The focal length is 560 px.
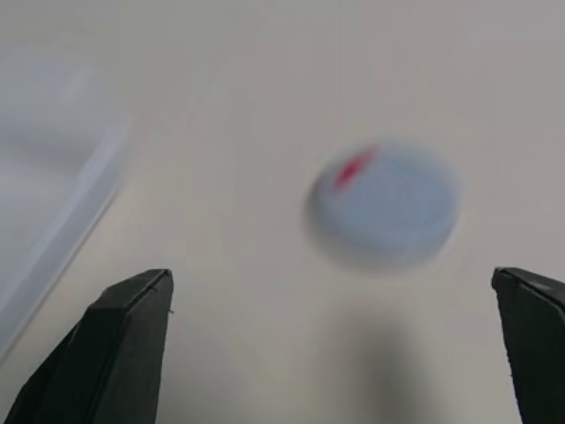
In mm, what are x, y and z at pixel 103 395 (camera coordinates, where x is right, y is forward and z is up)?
(-27, 82, -28)

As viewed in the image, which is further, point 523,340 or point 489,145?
point 489,145

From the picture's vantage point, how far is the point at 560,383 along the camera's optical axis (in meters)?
0.092

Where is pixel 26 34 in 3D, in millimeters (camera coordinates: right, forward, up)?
(-143, 318, 98)

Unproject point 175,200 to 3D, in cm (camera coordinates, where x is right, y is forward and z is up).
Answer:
(-4.2, 22.2, 0.4)

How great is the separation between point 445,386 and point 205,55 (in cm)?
20.4

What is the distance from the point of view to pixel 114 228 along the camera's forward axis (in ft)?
0.703

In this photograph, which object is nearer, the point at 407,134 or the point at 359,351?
the point at 359,351

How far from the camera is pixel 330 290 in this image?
0.187 meters

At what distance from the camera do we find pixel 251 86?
0.269 metres

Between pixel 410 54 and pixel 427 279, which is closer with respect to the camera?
pixel 427 279

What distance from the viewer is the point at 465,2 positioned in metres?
0.306

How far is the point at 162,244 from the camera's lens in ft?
0.679

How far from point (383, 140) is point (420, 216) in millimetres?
44

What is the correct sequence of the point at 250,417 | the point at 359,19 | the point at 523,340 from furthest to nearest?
the point at 359,19, the point at 250,417, the point at 523,340

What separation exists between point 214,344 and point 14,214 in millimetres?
105

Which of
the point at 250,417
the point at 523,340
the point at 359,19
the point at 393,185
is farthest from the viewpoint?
the point at 359,19

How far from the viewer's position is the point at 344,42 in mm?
288

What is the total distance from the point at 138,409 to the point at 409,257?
4.77 inches

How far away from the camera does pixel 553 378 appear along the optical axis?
0.094 metres

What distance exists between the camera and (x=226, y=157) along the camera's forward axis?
0.237m

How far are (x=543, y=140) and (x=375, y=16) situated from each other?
11.9 centimetres

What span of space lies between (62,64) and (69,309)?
0.157 metres
